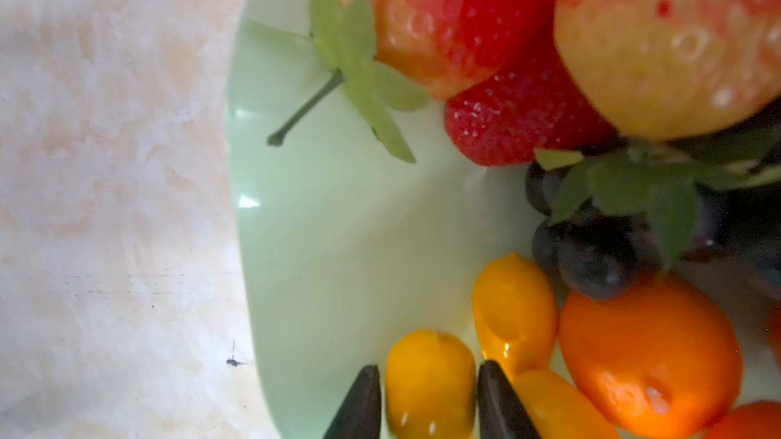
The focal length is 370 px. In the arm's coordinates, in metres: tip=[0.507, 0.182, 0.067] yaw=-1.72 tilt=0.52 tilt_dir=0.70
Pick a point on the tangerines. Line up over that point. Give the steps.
Tangerines: pixel (649, 360)
Spot straight below the gripper: (424, 383)
Error right in the picture ≈ 0.052 m
Error up in the picture ≈ 0.009 m
Picture right, in the arm's axes = (cos(yaw), sin(yaw)) = (cos(-1.72), sin(-1.72)) = (-0.149, -0.989)
Picture up, in the arm's axes = (-sin(yaw), cos(yaw)) = (0.989, -0.149)
Move = error right * picture right + error up * picture up = 0.052 * (-0.149, -0.989) + 0.009 * (0.989, -0.149) = (0.001, -0.053) m
Target = tip + move = (0.507, 0.182) + (0.001, -0.053) = (0.508, 0.129) m
Length of the move = sqrt(0.001^2 + (-0.053)^2) = 0.053 m
Lined up already (within 0.02 m)? 0.053 >= 0.02, so no
